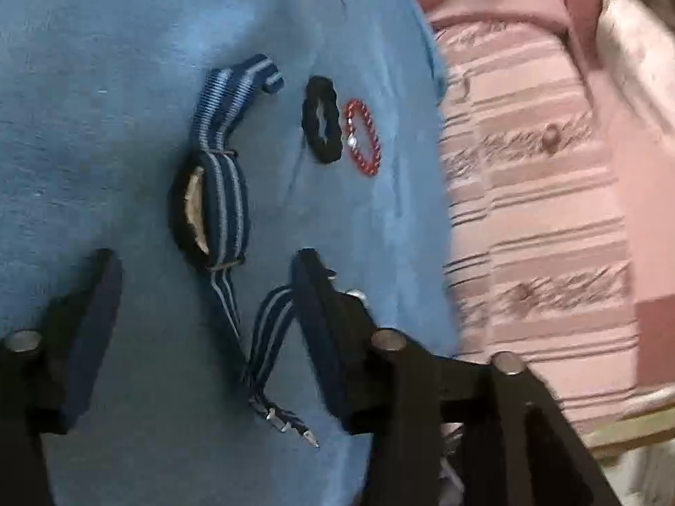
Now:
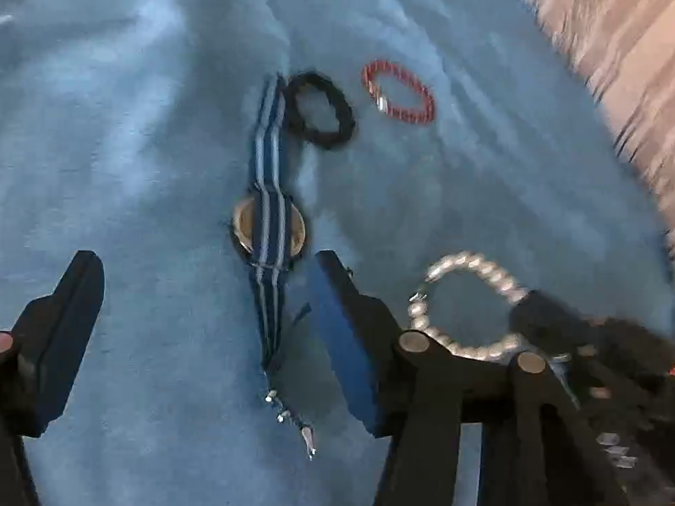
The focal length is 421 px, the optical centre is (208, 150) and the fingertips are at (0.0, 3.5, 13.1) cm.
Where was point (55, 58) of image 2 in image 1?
out of view
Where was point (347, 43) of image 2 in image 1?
[347, 71]
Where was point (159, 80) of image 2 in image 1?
[244, 3]
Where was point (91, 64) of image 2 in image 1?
out of view
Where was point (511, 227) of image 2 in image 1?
[389, 295]
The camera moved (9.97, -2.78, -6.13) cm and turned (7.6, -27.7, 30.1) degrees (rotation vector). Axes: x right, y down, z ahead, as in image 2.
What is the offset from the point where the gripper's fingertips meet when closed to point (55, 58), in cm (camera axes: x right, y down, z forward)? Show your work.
Same point in image 1: out of view, so can't triangulate
Depth ≈ 24.0 cm
Right of the camera ≈ -9.3 cm
Down from the camera ≈ -5.6 cm
Offset = (right, down, depth) - fingertips = (-9.3, -5.6, 24.0) - (0.0, 3.5, 13.1) = (-9.3, -9.1, 10.9) cm
Is that point where the fingertips would close? no
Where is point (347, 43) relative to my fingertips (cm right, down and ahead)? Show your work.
Same point in image 1: (347, 71)
Lens distortion: small
With the camera's turn undone = (347, 71) rotated by (-7.6, 27.7, -30.1) degrees = (549, -26)
Disparity in x = 549 - 347 = 202 px
Pixels from centre = 549 - 208 = 341 px
Depth = (focal length * move right - pixels from centre * move ahead) / disparity = (421 * 9.97 - 341 * (-6.13)) / 202 = (4197.37 - (-2090.33)) / 202 = 6287.7 / 202 = 31.1 cm
Right of the camera ≈ 10.9 cm
Down from the camera ≈ -8.4 cm
Offset = (right, down, depth) - fingertips = (10.9, -8.4, 31.1) - (0.0, 3.5, 13.1) = (10.9, -11.9, 18.0) cm
Is that point where the fingertips would close? no
